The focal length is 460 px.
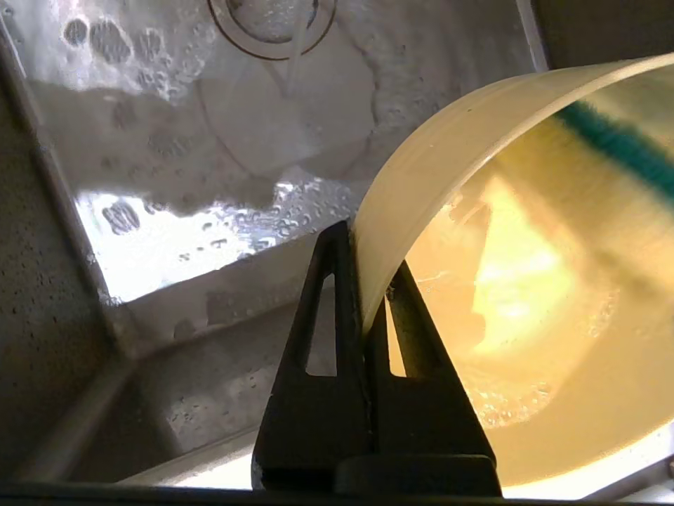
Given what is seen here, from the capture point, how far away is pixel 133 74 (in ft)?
1.289

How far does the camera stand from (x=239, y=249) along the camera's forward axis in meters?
0.422

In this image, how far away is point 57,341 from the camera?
0.305 m

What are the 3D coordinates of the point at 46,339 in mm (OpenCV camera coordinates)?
(-195, 58, 292)

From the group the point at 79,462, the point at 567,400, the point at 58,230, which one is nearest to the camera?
the point at 567,400

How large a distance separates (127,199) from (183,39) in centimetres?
15.2

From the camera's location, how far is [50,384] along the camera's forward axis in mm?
279

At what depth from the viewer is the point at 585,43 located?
1.394 ft

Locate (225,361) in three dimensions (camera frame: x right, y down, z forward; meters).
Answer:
(-0.088, 0.085, 0.351)

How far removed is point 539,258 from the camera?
17.7 cm

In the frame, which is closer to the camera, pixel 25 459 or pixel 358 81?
pixel 25 459

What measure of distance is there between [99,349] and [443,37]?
428 millimetres

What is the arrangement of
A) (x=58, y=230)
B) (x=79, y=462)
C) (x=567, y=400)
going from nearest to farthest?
(x=567, y=400) < (x=79, y=462) < (x=58, y=230)

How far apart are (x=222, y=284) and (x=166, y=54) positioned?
0.213 meters

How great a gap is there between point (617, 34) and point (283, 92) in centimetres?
28.4

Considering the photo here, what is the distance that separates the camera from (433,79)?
1.494ft

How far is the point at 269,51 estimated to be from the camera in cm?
42.1

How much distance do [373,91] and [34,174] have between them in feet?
1.019

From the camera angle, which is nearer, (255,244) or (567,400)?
(567,400)

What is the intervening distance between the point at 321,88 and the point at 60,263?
27.7cm

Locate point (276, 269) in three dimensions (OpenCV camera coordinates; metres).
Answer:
(-0.058, 0.016, 0.429)

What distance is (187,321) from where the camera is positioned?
412 mm
